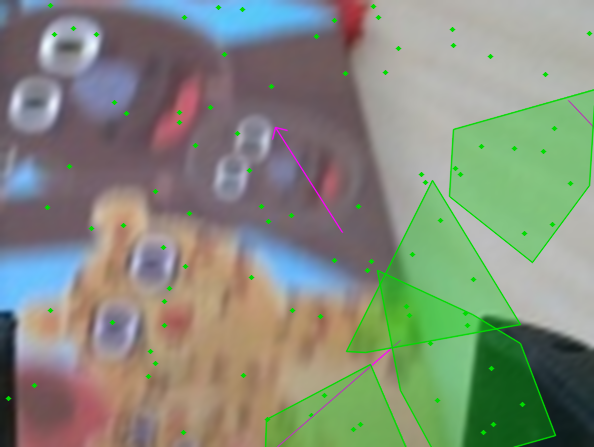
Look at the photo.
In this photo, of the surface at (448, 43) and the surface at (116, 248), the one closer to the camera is the surface at (116, 248).
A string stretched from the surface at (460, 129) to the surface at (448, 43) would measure 1.1 inches.
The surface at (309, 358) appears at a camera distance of 5.3 inches.
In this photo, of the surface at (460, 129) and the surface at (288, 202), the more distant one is the surface at (460, 129).
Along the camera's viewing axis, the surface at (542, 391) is 3.4 inches out.
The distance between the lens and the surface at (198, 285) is 5.5 inches.
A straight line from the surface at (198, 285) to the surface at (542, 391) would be 2.6 inches long.
